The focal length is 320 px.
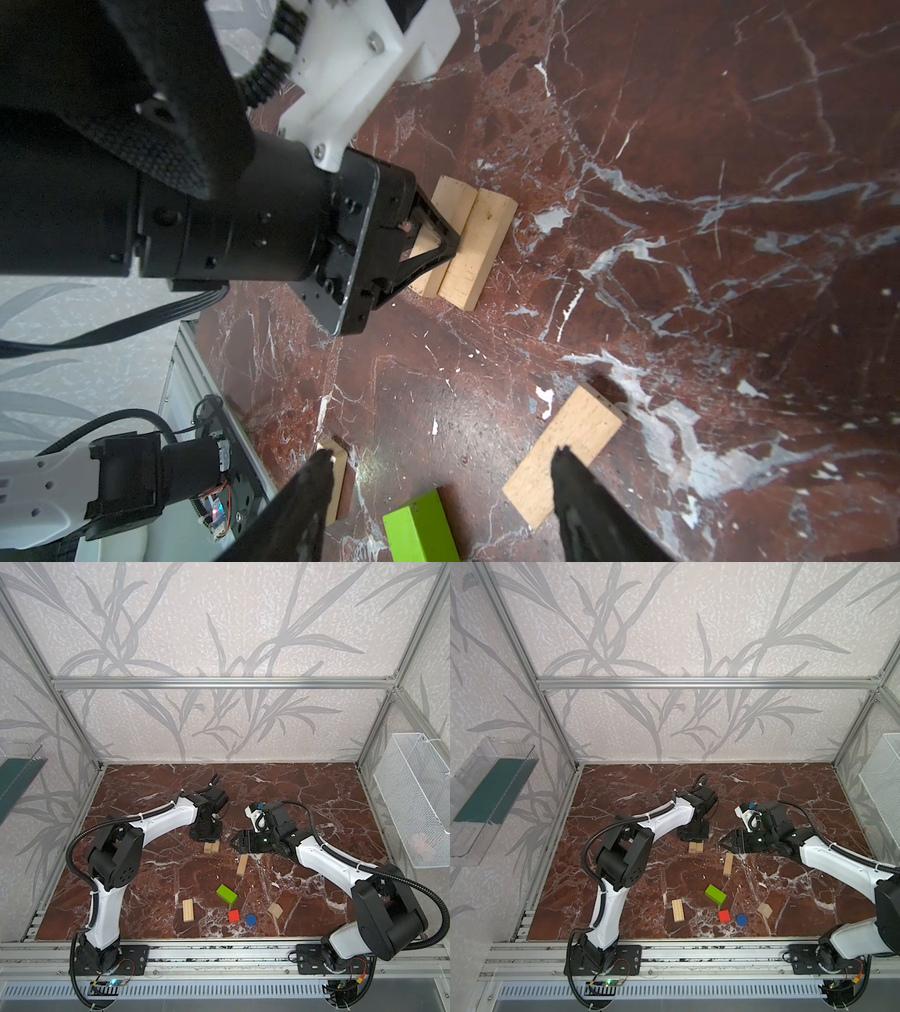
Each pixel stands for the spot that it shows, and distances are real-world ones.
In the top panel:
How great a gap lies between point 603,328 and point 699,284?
4.6 cm

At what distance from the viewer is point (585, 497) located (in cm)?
7.3

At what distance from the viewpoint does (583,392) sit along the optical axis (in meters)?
0.163

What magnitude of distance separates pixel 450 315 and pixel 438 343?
0.022 metres

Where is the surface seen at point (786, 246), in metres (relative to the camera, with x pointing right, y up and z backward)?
(0.148, 0.015, -0.135)

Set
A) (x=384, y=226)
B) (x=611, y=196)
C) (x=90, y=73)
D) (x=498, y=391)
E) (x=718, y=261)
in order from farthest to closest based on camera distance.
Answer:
(x=498, y=391) → (x=611, y=196) → (x=718, y=261) → (x=384, y=226) → (x=90, y=73)

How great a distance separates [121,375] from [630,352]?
816 mm

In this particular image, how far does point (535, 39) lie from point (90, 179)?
24.6cm

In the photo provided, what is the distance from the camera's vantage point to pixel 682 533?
145mm

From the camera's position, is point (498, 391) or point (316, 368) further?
point (316, 368)

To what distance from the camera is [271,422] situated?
1.224 ft

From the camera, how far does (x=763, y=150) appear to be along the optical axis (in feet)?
0.468

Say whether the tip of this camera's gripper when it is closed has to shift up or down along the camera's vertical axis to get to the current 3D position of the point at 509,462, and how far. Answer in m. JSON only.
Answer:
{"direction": "down", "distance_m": 0.055}

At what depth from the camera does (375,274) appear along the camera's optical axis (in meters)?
0.137

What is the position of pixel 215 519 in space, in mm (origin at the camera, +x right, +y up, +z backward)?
(-284, -283, -404)

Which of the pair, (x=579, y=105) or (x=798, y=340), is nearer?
(x=798, y=340)

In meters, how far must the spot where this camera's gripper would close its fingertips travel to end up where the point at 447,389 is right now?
0.138

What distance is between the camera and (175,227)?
0.096 metres

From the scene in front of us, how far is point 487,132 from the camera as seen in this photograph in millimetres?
233

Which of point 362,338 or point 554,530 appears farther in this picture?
point 362,338

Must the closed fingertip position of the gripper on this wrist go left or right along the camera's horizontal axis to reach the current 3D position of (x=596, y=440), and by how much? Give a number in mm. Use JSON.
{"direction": "right", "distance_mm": 79}

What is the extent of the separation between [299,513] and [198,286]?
0.280 feet

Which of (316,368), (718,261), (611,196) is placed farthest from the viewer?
(316,368)

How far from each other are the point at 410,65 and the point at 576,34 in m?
0.133

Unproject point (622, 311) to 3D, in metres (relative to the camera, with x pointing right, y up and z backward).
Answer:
(0.098, -0.014, -0.169)

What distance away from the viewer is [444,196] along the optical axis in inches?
8.42

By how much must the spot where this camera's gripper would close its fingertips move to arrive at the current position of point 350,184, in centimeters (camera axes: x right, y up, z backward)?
(-3.3, 8.6, -3.0)
